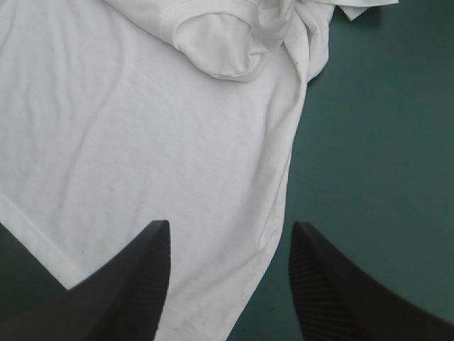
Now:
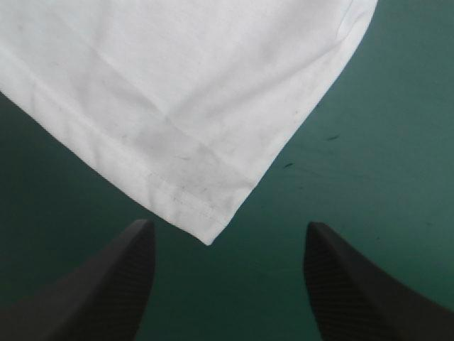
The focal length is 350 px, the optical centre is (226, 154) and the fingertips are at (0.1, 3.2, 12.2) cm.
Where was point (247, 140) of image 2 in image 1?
[213, 314]
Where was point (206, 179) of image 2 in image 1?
out of view
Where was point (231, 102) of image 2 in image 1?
[202, 290]
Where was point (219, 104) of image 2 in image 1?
[194, 291]
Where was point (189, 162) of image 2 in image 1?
[177, 331]
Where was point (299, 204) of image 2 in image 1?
out of view
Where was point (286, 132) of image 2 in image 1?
[238, 307]
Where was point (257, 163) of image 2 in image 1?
[221, 330]
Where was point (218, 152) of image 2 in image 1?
[195, 324]
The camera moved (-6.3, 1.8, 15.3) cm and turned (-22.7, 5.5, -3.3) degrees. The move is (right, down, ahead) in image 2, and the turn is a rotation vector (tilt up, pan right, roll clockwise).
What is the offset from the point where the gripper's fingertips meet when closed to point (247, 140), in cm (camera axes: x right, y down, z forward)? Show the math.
Match in image 1: (213, 314)
Lens distortion: small
Corrected for the turn = (213, 314) rotated by (22.7, -5.5, 3.3) degrees = (177, 164)
Shift in x = 177 - 247 = -70 px
Pixels from centre = 177 - 226 = -49 px
Depth = (focal length × move right - pixels from centre × move ahead) / shift = (350 × (-6.3) - (-49) × 15.3) / (-70) = (-2205 - (-749.7)) / (-70) = -1455.3 / (-70) = 20.8 cm
Right of the camera = (x - centre x) × depth / focal length = (247 - 226) × 20.8 / 350 = 1.2 cm
Down from the camera = (y - centre y) × depth / focal length = (140 - 154) × 20.8 / 350 = -0.8 cm
From the fingertips = (right, down, depth) - fingertips = (1.2, -0.8, 20.8) - (0.1, 3.2, 12.2) = (1.1, -4.0, 8.6) cm
Would the fingertips close on that exact spot? no
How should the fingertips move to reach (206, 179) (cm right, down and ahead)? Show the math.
Match in image 1: out of view, so can't triangulate
Depth ≈ 21.2 cm
Right of the camera = (x - centre x) × depth / focal length = (206 - 226) × 21.2 / 350 = -1.2 cm
Down from the camera = (y - centre y) × depth / focal length = (179 - 154) × 21.2 / 350 = 1.5 cm
From the fingertips = (right, down, depth) - fingertips = (-1.2, 1.5, 21.2) - (0.1, 3.2, 12.2) = (-1.3, -1.7, 9.0) cm
Would the fingertips close on that exact spot? no
